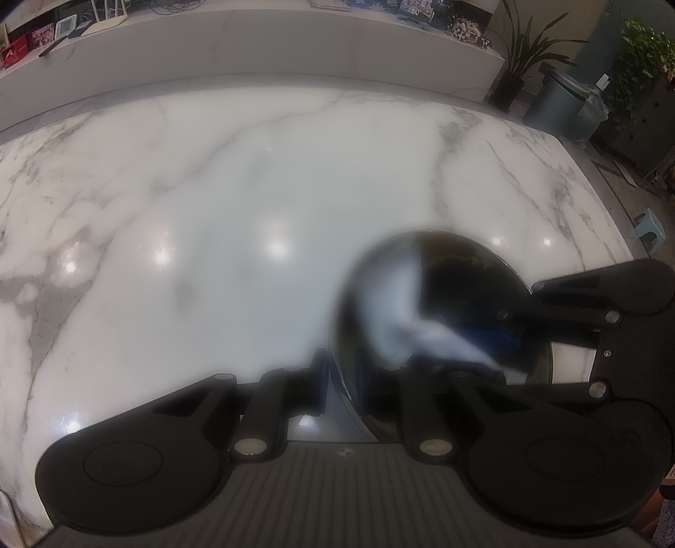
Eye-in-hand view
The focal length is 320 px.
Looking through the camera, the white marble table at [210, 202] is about 23.3 centimeters away.
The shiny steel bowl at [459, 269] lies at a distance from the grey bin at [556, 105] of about 170.0 centimeters.
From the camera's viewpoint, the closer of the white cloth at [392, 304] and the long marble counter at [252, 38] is the white cloth.
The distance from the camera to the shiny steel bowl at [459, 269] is 18.3 centimeters.
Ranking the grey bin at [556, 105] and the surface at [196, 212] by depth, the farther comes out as the grey bin at [556, 105].
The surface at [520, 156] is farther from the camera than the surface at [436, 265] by 20.5 centimeters.
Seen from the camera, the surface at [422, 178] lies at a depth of 30.0 centimeters.
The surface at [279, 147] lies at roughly 27.9 centimeters from the camera.
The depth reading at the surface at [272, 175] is 25.9 centimeters.
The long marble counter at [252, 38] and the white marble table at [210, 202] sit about 111.8 centimeters from each other.
